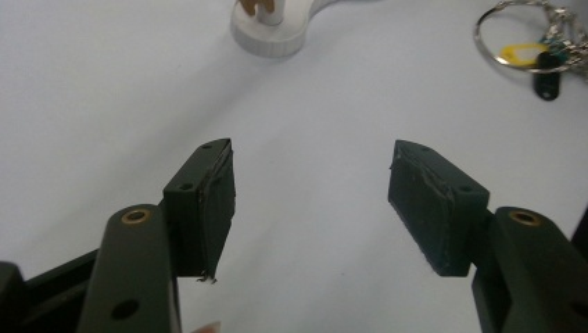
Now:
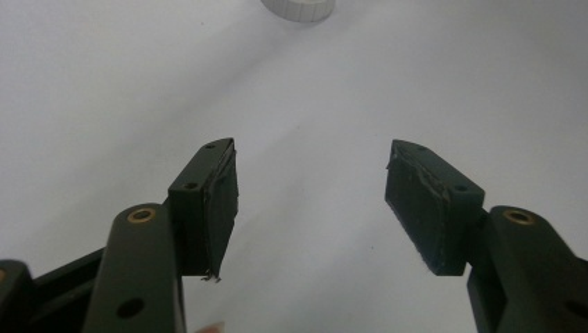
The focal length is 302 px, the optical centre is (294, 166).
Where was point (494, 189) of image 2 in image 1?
hidden
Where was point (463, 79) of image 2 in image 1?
[431, 102]
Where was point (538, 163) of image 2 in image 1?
[504, 179]
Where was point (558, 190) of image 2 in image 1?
[523, 205]
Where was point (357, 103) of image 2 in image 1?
[328, 133]
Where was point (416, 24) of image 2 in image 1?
[385, 50]
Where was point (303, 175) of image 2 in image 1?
[277, 207]
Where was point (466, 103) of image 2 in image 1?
[434, 125]
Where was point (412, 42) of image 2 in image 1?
[381, 69]
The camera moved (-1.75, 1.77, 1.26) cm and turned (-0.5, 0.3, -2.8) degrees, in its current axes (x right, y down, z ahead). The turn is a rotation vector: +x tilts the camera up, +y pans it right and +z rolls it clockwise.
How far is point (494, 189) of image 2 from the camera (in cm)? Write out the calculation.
Match in image 1: hidden, so can't triangulate
Depth ≈ 19.1 cm
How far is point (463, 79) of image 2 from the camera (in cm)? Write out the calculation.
Match in image 1: (431, 102)
Lens distortion: small
Without the rotation = (431, 102) rotated by (0.5, -0.3, 2.8) degrees = (432, 106)
Disparity in x = 432 - 463 = -31 px
Pixels from centre = 432 - 294 = 138 px
Depth = (focal length × move right - pixels from centre × move ahead) / disparity = (302 × (-1.75) - 138 × 1.26) / (-31) = (-528.5 - 173.88) / (-31) = -702.38 / (-31) = 22.7 cm
